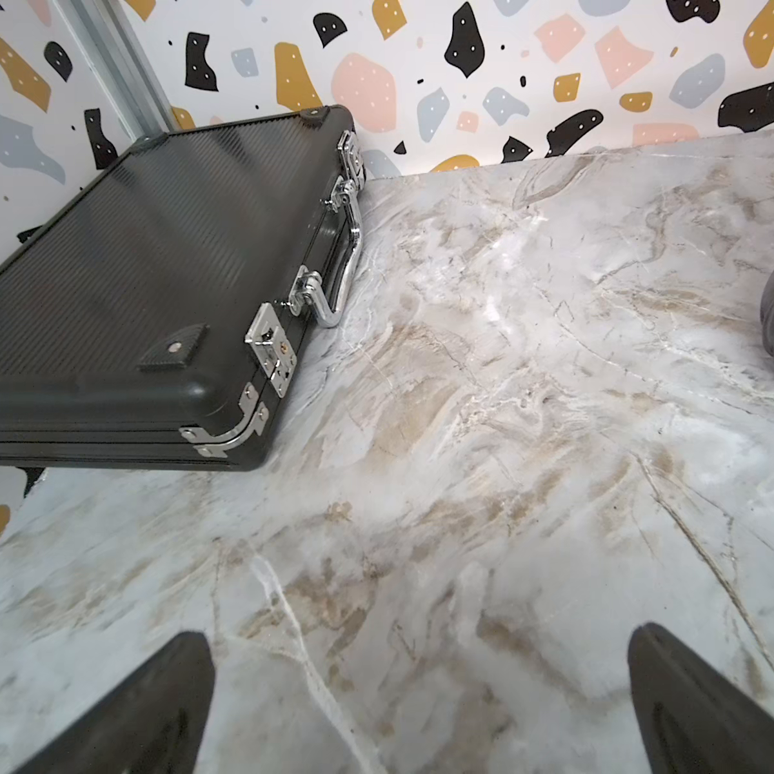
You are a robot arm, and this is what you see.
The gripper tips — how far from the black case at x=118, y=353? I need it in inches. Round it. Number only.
8
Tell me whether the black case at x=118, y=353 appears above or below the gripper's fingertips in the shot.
above
